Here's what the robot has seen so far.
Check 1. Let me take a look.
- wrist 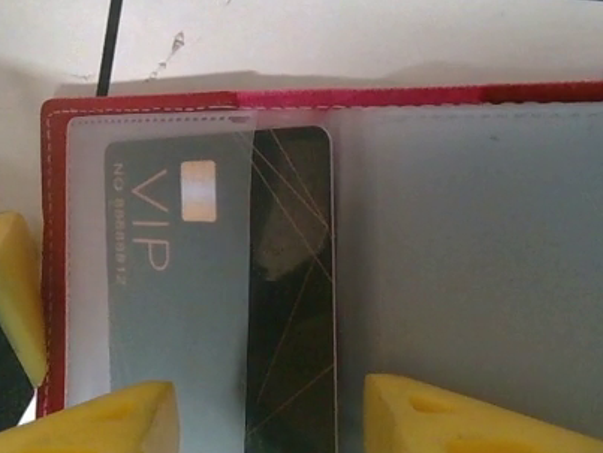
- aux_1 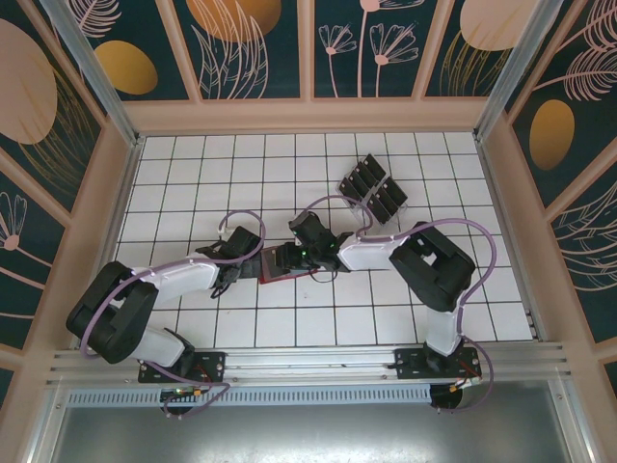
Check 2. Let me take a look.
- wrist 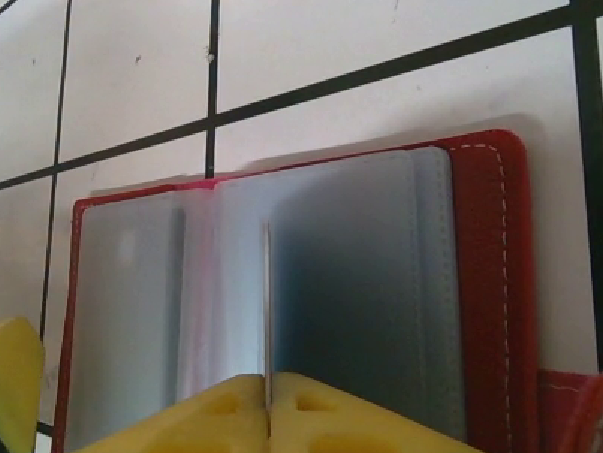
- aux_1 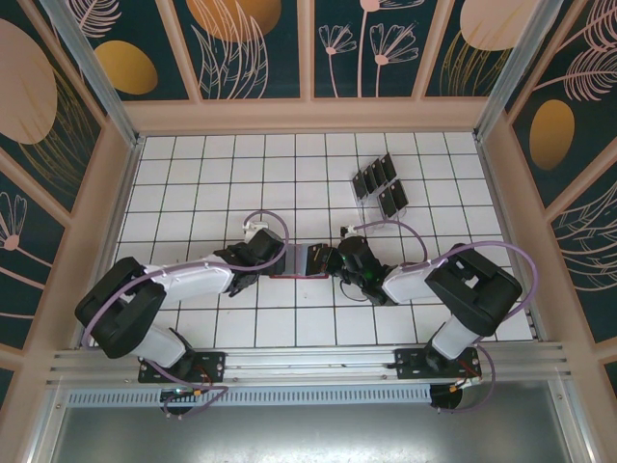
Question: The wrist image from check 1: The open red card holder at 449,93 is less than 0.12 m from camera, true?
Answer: yes

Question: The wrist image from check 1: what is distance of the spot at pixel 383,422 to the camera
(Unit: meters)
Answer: 0.081 m

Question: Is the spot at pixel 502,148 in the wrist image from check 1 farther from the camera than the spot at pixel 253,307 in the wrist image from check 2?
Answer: no

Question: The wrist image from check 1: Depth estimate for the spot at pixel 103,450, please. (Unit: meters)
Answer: 0.069 m

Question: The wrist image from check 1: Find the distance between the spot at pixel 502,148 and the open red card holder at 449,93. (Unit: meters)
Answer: 0.012 m

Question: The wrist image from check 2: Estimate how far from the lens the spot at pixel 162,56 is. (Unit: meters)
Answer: 0.190 m

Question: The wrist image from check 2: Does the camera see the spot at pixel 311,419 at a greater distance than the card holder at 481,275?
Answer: no

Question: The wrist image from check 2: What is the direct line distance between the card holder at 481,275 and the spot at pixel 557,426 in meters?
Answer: 0.026 m

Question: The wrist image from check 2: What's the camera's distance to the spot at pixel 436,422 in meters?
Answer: 0.108 m

